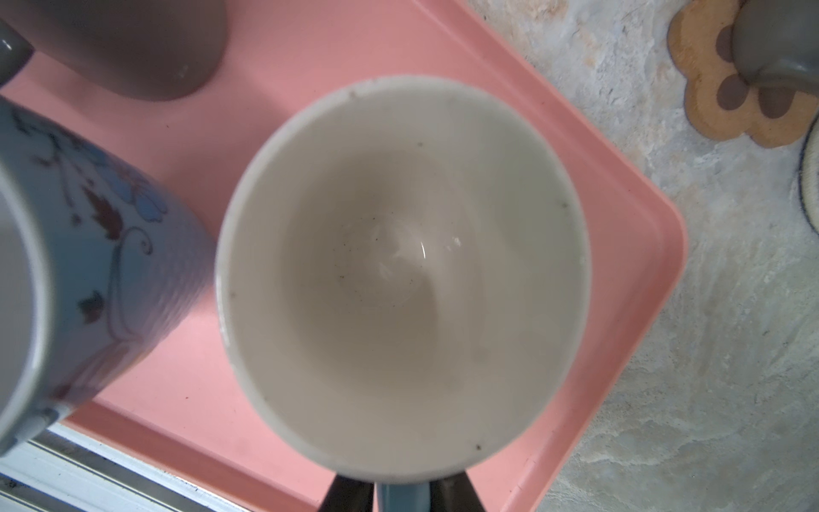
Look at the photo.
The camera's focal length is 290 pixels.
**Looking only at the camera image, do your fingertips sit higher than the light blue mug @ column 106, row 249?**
No.

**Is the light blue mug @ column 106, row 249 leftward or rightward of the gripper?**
Left for the light blue mug @ column 106, row 249.

